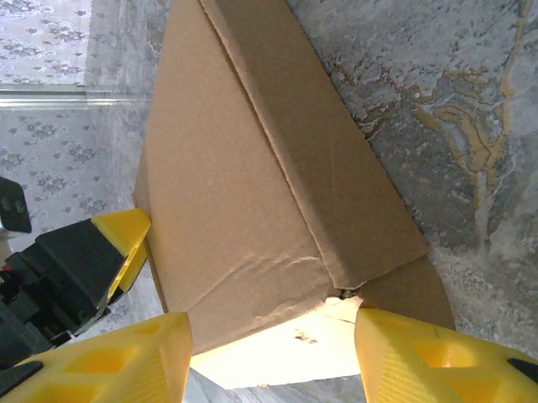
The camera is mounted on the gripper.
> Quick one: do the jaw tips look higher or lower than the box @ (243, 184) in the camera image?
lower
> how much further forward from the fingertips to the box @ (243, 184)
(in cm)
4.3
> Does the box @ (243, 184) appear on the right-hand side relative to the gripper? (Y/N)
N
